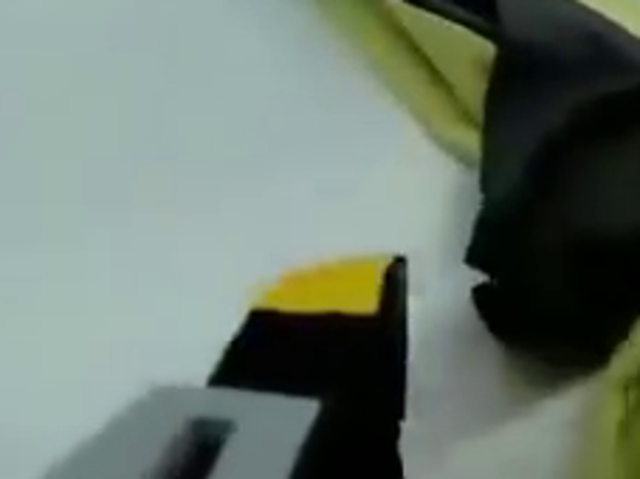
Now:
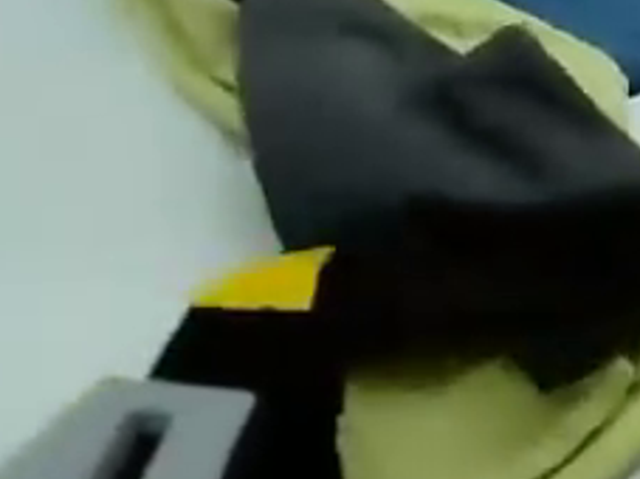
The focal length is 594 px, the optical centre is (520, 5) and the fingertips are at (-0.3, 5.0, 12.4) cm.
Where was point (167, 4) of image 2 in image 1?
[408, 35]
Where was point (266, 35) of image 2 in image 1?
[533, 75]
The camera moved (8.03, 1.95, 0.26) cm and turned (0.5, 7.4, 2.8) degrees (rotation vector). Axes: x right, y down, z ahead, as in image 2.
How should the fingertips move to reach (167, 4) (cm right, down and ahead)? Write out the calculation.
Match in image 1: (408, 35)
Lens distortion: too large to triangulate
Depth ≈ 21.5 cm
Right of the camera ≈ -14.6 cm
Down from the camera ≈ -0.1 cm
Offset = (right, down, depth) − fingertips = (-14.6, -0.1, 21.5) − (-0.3, 5.0, 12.4) = (-14.3, -5.1, 9.1) cm
Would closing now pinch that exact spot? no
